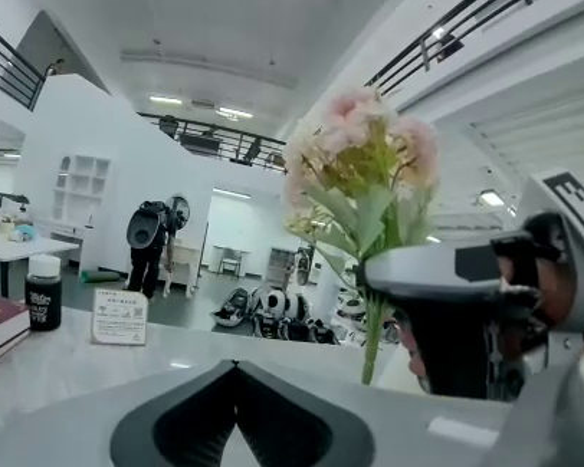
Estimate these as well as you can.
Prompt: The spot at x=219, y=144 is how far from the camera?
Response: Around 5.02 m.

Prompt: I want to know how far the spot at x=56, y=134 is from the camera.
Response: Around 2.15 m.

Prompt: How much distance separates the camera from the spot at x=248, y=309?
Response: Around 2.63 m.

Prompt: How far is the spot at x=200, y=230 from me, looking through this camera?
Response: Around 3.27 m.

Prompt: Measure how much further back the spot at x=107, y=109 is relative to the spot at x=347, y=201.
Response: Around 2.39 m.

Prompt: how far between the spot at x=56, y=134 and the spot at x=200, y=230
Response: Around 3.13 m.

